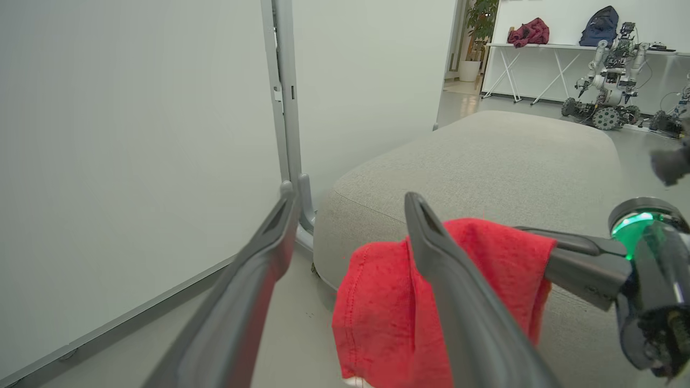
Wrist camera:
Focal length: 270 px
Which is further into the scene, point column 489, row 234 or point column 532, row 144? point column 532, row 144
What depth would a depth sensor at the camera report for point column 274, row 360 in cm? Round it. 54 cm
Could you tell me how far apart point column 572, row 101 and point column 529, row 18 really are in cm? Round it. 121 cm
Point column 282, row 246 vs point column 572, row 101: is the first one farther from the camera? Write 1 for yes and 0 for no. 0
